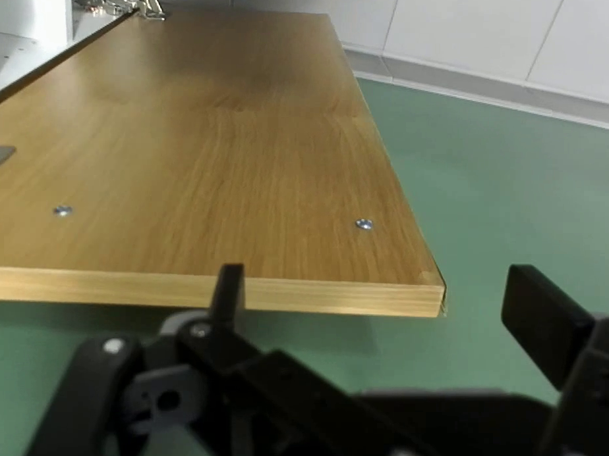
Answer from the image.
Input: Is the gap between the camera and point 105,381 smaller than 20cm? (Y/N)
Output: Y
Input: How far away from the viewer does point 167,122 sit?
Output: Roughly 37.4cm from the viewpoint.
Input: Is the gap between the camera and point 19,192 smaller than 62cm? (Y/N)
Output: Y
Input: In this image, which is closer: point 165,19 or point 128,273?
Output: The nearer one is point 128,273.
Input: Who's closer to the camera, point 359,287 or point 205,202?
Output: Point 359,287 is closer.
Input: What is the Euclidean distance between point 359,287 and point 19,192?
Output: Looks like 19.9cm.
